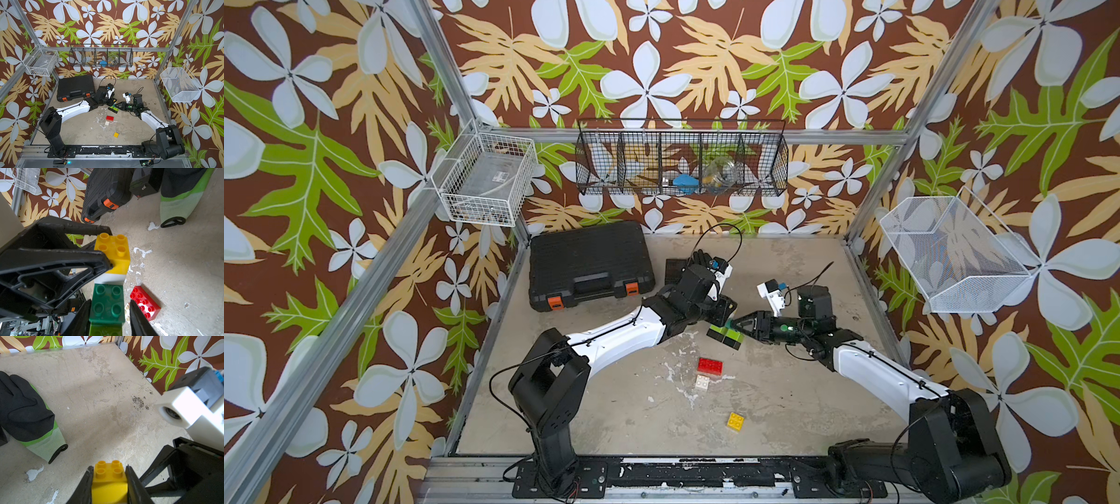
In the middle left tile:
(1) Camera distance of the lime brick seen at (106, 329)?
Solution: 8 centimeters
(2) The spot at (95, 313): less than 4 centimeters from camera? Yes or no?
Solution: no
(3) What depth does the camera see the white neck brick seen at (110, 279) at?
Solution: 9 centimeters
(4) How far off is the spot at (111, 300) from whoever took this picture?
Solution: 9 centimeters
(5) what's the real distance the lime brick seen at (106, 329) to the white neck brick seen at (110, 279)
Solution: 4 centimeters
